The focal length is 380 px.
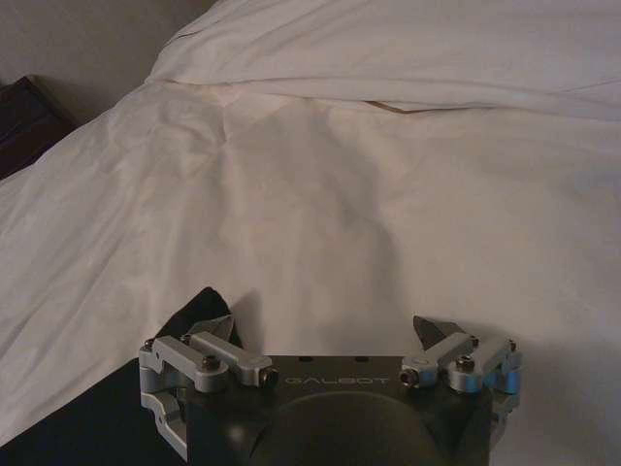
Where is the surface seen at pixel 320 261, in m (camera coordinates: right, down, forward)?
(0.010, 0.019, 0.279)

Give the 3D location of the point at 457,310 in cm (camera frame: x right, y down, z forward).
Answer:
(8.2, 4.1, 20.7)

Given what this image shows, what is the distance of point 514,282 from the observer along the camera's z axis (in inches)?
7.76

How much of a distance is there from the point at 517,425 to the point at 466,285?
0.074 m

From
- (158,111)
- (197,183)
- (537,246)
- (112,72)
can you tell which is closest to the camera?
(537,246)

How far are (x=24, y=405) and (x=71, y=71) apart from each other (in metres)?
3.260

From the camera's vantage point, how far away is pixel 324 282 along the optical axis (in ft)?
0.867

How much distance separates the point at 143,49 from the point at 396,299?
3466 millimetres

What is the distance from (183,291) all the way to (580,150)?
0.308 metres

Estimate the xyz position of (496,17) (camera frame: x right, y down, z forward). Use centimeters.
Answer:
(13.2, -15.2, 26.2)

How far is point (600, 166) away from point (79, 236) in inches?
24.35

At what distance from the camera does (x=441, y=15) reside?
0.298m

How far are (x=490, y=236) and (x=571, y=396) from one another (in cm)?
9.2

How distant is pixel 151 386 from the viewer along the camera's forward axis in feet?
0.513

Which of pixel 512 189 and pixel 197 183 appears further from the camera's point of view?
pixel 197 183

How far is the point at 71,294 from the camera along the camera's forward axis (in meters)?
0.446

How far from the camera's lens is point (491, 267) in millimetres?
209

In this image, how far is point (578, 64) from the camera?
218 millimetres

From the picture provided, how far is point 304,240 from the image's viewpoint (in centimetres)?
30.2

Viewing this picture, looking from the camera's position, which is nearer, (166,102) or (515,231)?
(515,231)

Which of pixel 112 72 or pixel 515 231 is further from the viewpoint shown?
pixel 112 72

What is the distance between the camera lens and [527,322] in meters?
0.183

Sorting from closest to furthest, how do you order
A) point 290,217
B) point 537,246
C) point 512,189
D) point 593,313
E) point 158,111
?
point 593,313
point 537,246
point 512,189
point 290,217
point 158,111
